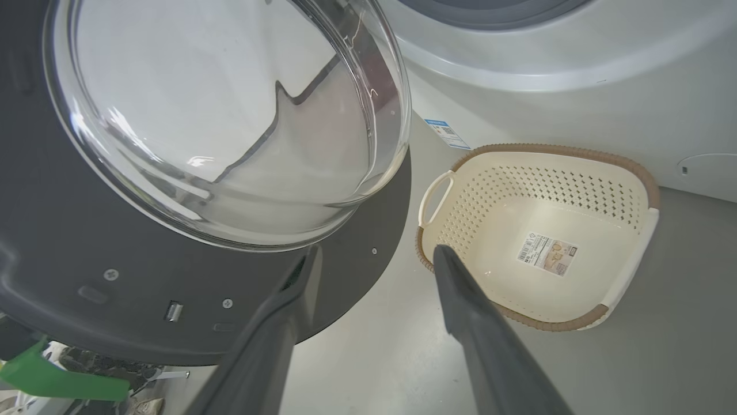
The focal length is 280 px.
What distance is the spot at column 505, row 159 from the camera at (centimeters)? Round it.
44 centimeters.
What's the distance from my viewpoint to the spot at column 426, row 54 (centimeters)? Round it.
39 centimeters.
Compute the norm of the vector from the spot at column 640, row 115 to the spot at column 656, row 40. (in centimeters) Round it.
8 centimeters.
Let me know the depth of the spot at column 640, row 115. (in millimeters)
266 millimeters.
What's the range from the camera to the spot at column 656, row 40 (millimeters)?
207 millimeters.
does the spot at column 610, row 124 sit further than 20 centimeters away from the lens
Yes.
